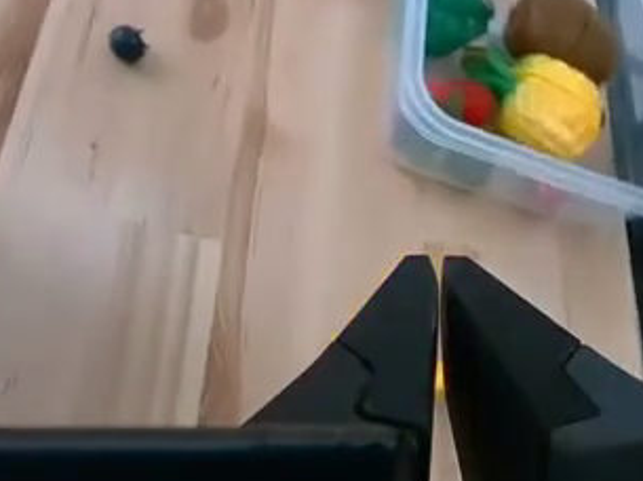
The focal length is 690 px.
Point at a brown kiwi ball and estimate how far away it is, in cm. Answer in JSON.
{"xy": [557, 28], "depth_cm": 36.8}
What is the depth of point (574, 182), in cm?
29.2
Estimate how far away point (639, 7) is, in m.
0.40
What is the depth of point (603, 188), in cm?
30.1
